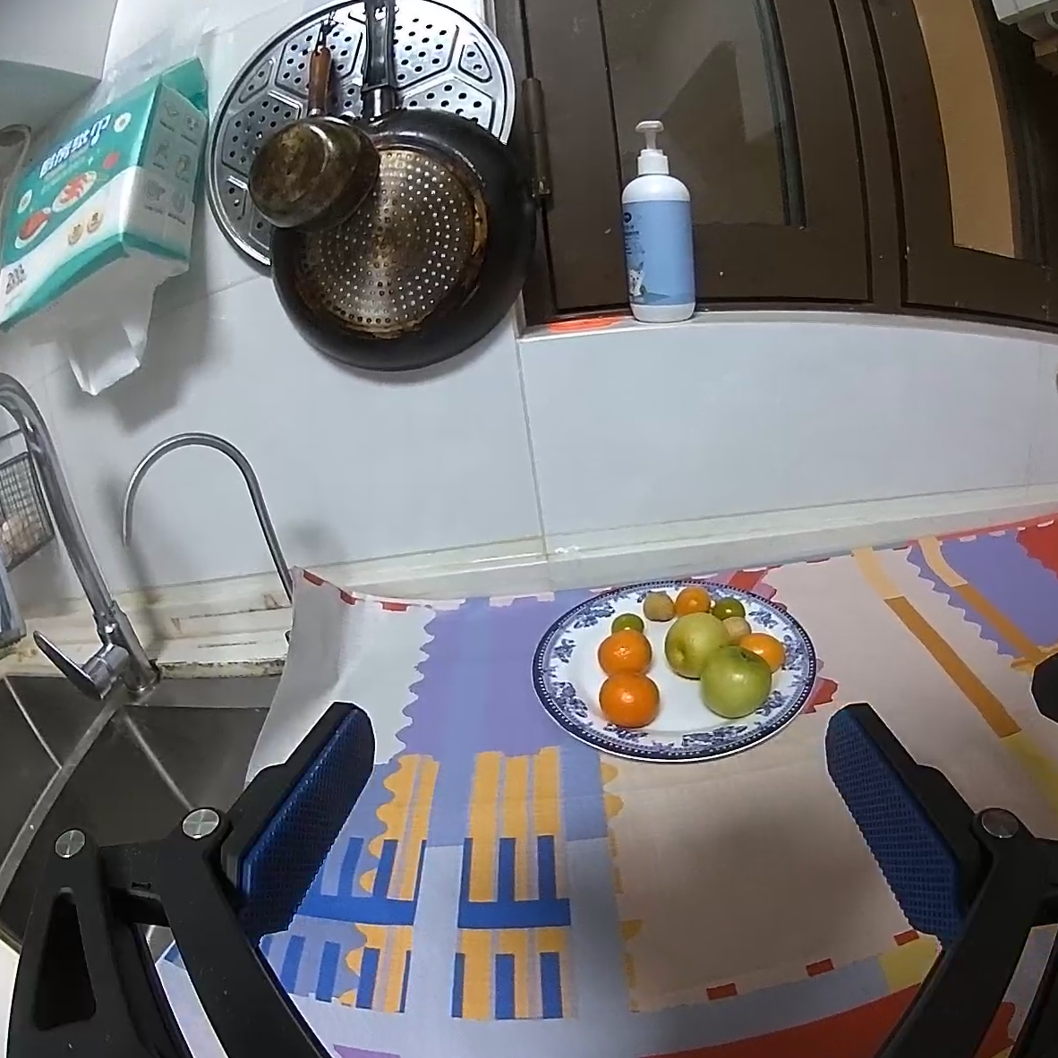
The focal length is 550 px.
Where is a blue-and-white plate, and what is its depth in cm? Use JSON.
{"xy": [683, 732], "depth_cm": 35.1}
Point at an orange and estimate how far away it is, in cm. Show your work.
Position in the image: (628, 695)
Edges: (599, 700), (659, 700)
Size in pixels = 659 - 599 = 60 px
Physical size ≈ 4.0 cm
Depth = focal length × physical size / size in pixels = 550 × 4.0 / 60 = 36.7 cm
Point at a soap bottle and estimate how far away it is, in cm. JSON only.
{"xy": [652, 203], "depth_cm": 38.8}
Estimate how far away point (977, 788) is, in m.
0.27
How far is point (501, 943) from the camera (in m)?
0.23
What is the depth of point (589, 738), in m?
0.34
